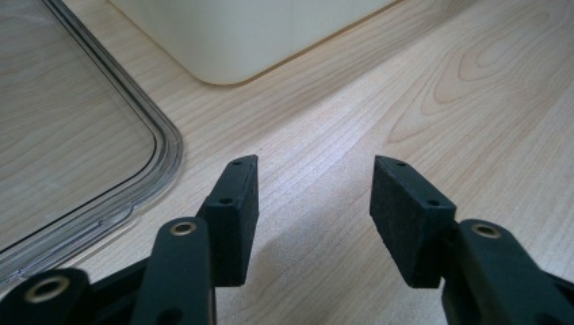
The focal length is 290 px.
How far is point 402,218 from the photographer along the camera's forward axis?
7.9 centimetres

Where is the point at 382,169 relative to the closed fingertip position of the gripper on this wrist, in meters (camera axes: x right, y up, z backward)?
(0.020, 0.005, 0.021)

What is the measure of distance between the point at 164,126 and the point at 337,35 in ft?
0.44

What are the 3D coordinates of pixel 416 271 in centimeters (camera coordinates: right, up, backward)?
(3.2, -2.7, -7.4)

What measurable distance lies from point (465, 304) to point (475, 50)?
0.20m

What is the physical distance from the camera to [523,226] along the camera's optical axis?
0.405ft

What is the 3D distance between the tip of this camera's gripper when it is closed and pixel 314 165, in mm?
29

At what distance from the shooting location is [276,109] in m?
0.17

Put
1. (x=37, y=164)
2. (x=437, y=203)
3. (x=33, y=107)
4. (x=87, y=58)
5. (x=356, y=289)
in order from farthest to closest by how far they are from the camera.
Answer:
1. (x=87, y=58)
2. (x=33, y=107)
3. (x=37, y=164)
4. (x=356, y=289)
5. (x=437, y=203)

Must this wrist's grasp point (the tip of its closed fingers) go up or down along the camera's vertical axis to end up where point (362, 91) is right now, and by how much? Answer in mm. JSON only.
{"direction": "up", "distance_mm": 50}

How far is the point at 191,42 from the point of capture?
0.504 feet

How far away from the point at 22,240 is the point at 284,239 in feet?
0.34

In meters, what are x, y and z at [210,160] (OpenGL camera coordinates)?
(-0.037, 0.001, -0.143)

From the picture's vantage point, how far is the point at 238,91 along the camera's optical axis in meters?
0.17

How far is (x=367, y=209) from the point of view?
128mm

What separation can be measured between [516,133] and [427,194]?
4.73 inches

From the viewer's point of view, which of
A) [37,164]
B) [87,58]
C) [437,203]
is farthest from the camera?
[87,58]

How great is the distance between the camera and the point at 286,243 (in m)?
0.12

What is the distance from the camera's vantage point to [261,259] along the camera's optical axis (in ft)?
0.38

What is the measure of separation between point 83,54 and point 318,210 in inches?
7.30

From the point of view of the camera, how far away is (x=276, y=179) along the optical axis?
0.14 meters

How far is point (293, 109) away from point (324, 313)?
0.10 metres

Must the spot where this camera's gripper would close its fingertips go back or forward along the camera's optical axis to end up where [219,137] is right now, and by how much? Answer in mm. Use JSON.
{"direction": "forward", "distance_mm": 39}

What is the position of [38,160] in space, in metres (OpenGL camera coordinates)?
(-0.121, 0.001, -0.142)

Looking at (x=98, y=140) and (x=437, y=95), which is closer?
(x=98, y=140)

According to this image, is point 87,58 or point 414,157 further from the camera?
point 87,58

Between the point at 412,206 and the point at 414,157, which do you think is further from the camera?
the point at 414,157
